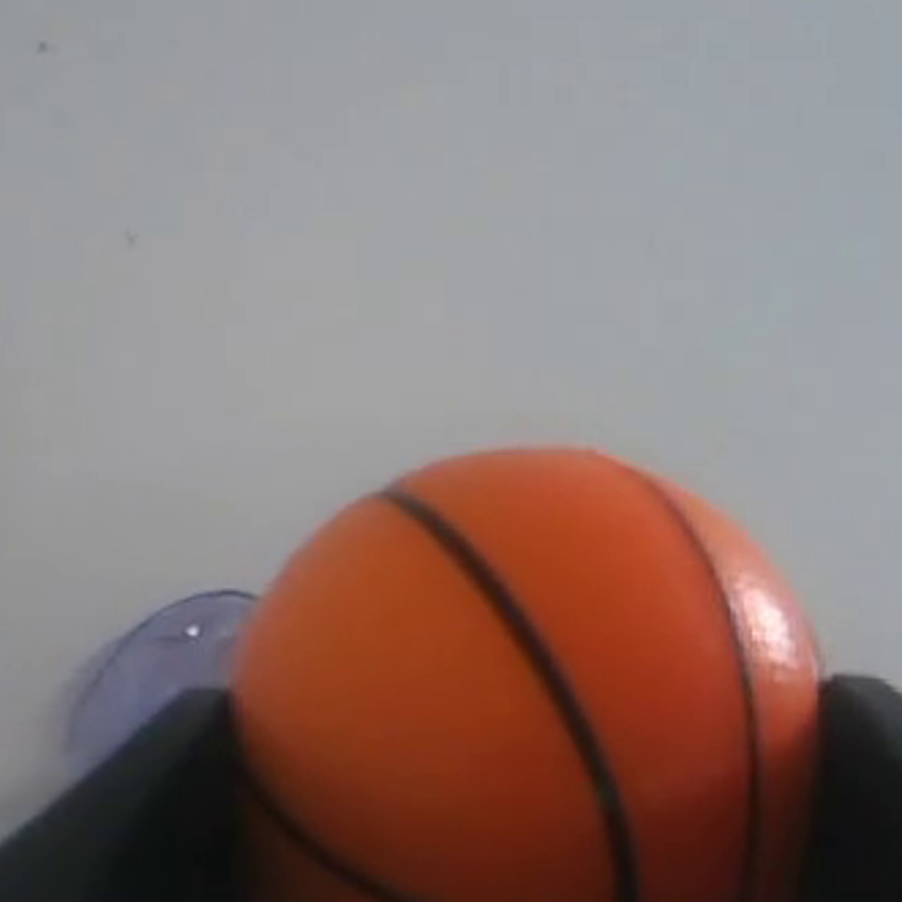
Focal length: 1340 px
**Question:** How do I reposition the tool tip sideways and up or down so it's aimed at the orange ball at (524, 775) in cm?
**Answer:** left 0.2; up 1.4

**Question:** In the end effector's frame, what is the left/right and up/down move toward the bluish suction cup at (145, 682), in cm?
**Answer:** left 6.0; down 3.0

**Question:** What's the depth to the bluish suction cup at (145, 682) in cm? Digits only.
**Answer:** 20.7

